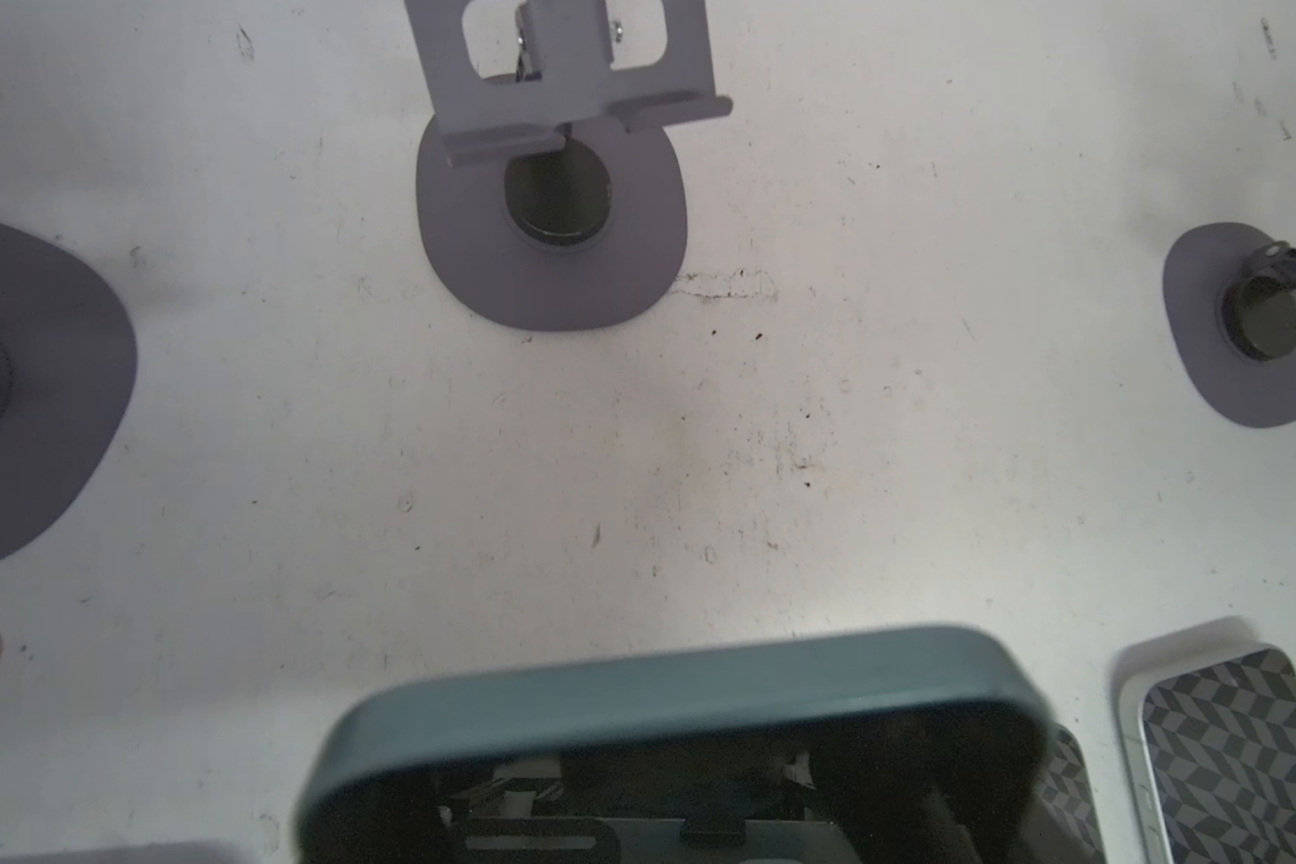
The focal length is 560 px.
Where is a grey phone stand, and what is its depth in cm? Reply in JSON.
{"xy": [548, 172], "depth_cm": 17.8}
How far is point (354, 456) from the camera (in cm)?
15.7
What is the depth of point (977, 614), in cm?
18.9
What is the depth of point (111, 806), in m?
0.132
